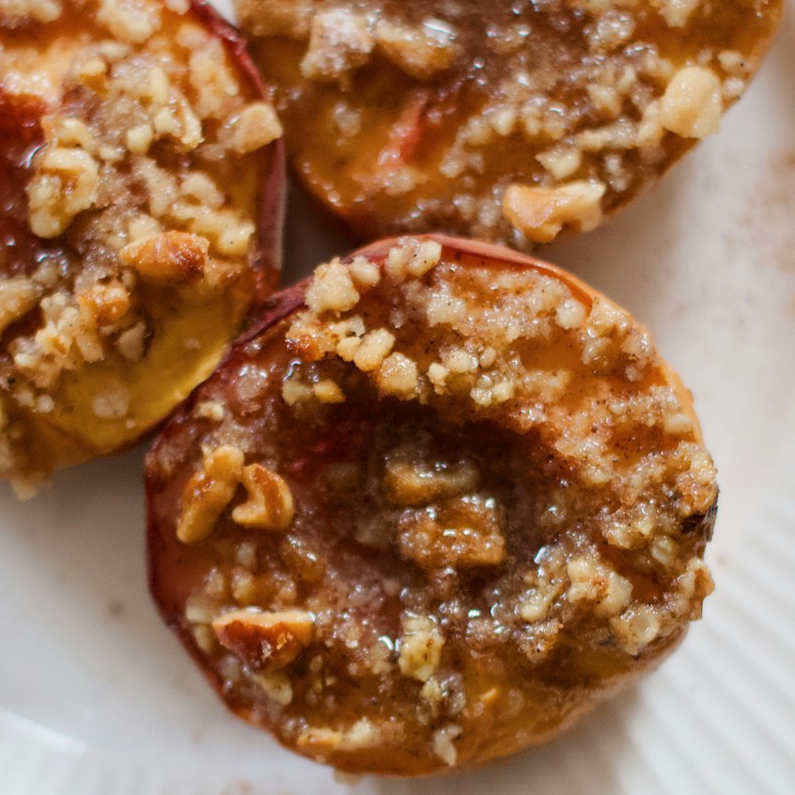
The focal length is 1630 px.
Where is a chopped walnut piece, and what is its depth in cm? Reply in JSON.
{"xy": [454, 534], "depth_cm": 19.9}
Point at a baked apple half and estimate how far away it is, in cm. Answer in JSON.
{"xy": [430, 507], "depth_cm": 20.0}
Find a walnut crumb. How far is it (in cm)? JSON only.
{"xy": [553, 209], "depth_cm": 20.2}
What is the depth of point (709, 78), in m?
0.202
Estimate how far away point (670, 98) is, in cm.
20.2
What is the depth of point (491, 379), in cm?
19.3
